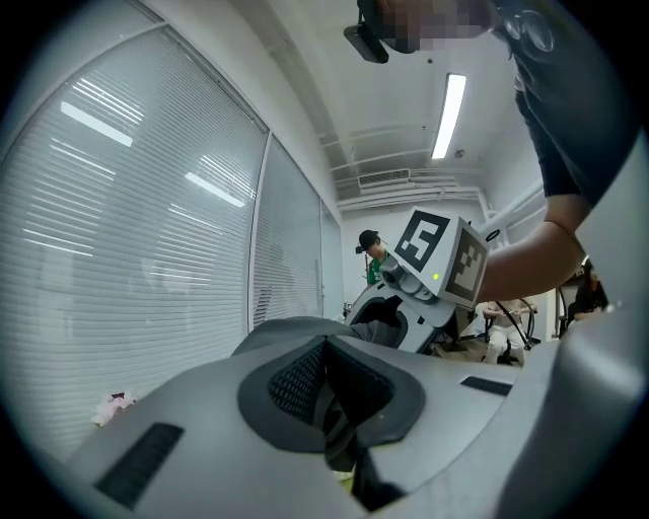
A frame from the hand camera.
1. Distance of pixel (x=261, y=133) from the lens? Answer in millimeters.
841 mm
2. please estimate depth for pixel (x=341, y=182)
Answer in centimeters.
274.9 cm
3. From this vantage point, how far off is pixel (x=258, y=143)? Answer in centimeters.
81.8 cm
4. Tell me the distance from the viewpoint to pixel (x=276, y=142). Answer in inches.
39.7 in
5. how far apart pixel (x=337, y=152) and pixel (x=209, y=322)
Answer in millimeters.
2752 mm
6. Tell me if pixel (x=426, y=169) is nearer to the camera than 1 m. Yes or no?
no
